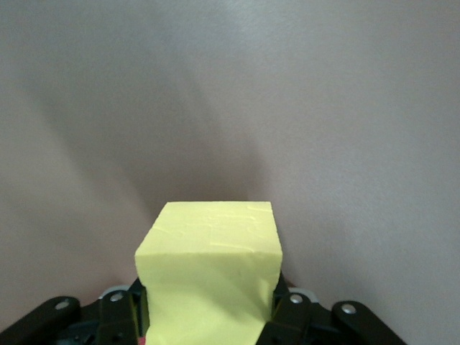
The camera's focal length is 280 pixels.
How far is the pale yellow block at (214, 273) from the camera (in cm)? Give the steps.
Real span ≈ 6.0 cm
Opposite edges: (138, 273), (279, 273)
Span in the image = 279 − 138 = 141 px
Distance from the camera = focal length × real span ÷ span in the image = 280 × 6.0 ÷ 141 = 11.9 cm
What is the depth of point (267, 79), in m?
0.196
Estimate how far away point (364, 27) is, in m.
0.183
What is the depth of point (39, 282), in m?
0.250
